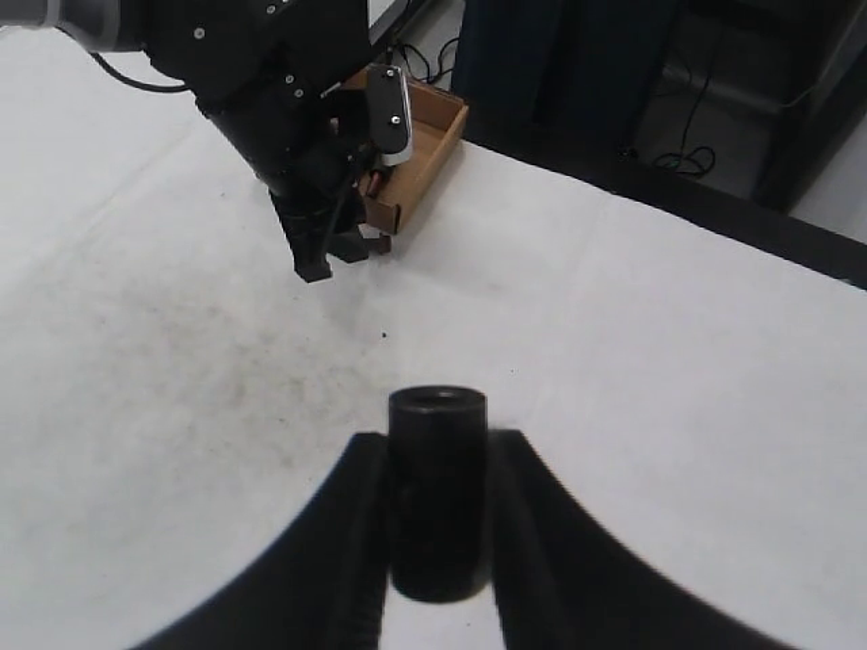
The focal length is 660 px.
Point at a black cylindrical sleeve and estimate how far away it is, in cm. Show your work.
Pixel: (435, 508)
Opposite edges: (436, 386), (440, 602)
Size in pixels = √((440 − 436)² + (602 − 386)²) = 216 px
Actual size ≈ 3.6 cm
Distance = focal length × actual size / size in pixels = 660 × 3.6 / 216 = 11.0 cm
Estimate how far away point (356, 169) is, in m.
0.479
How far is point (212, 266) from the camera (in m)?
0.568
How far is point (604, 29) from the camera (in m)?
1.174
